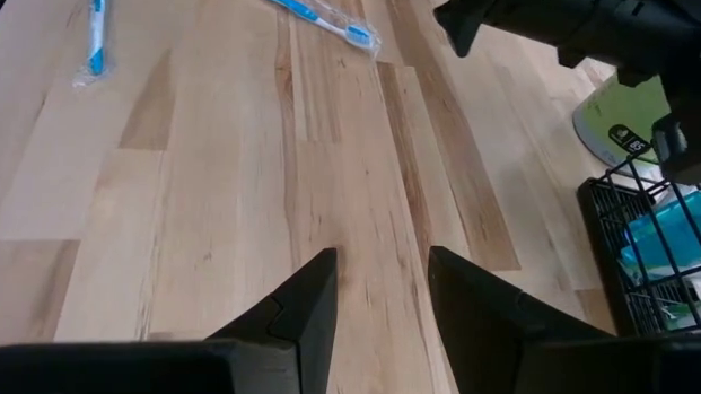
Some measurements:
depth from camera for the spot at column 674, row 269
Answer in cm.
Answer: about 26.7 cm
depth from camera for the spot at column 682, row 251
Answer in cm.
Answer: about 27.1 cm
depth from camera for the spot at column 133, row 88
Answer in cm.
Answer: about 28.3 cm
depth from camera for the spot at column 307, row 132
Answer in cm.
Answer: about 30.6 cm
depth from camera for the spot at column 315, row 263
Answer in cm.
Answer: about 9.2 cm
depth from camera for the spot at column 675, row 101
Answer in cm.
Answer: about 19.4 cm
